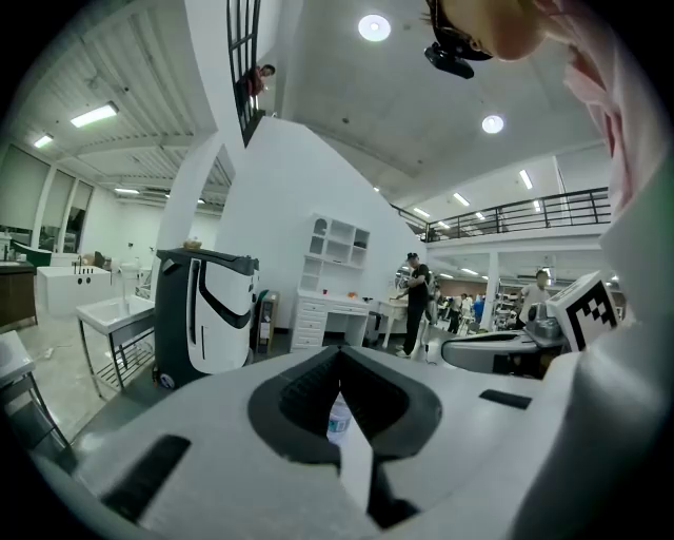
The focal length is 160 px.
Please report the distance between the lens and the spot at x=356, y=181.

Looks like 2.60m.

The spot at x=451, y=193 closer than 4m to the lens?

Nope

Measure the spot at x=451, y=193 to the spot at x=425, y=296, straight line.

Approximately 5.91m.

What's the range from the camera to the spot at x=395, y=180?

I'd estimate 6.17m.

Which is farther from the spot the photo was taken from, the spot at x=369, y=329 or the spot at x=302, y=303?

The spot at x=369, y=329 is the farther one.

